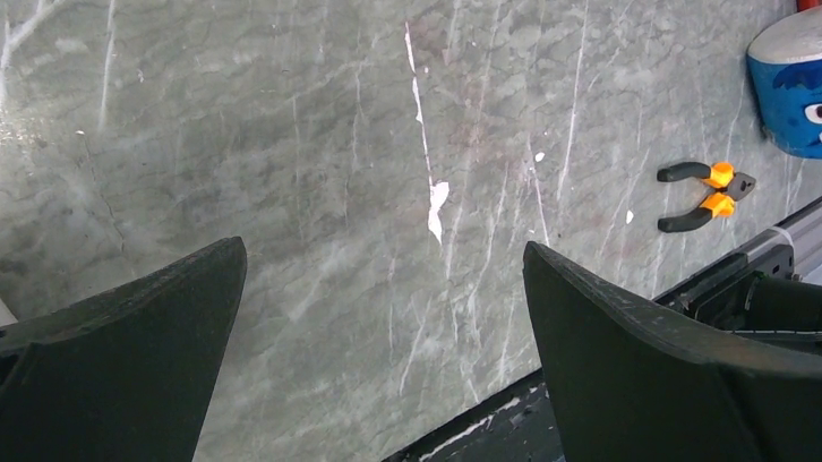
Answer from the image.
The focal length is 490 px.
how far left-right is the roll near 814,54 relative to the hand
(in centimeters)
Something like 33.3 centimeters right.
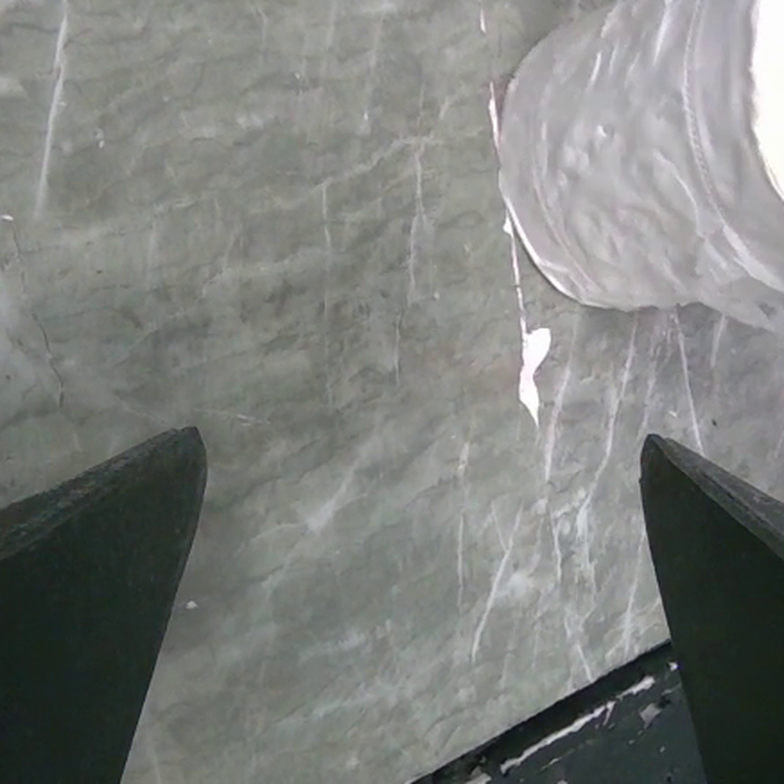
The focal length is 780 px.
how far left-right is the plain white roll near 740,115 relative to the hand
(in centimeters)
Something like 7.3 centimeters right.
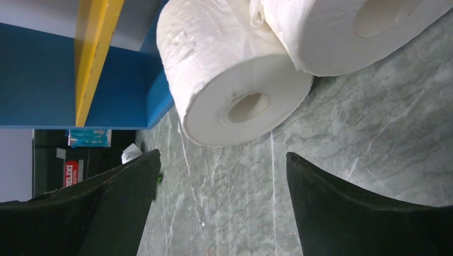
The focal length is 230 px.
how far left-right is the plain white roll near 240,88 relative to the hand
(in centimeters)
Something like 1.2 centimeters right.
